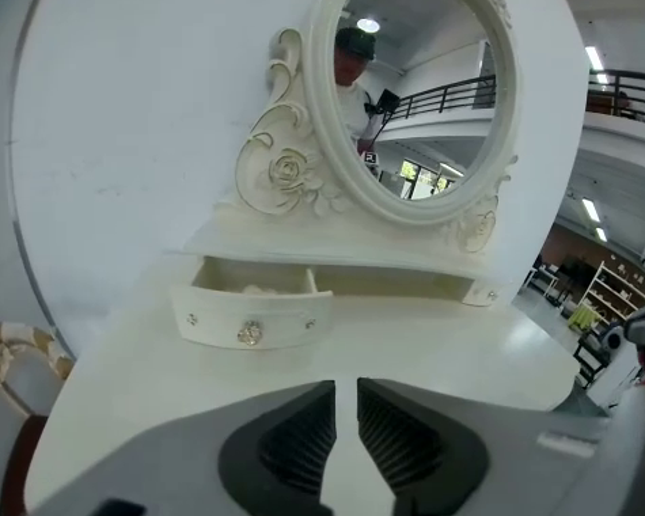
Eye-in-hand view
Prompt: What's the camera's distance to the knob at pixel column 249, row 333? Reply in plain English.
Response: The scene depth at the knob at pixel column 249, row 333 is 22.2 centimeters.

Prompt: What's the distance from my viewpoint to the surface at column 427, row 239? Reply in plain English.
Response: The estimated depth of the surface at column 427, row 239 from the camera is 48.5 centimeters.

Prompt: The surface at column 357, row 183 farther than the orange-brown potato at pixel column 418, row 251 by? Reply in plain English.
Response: I can't see the orange-brown potato here.

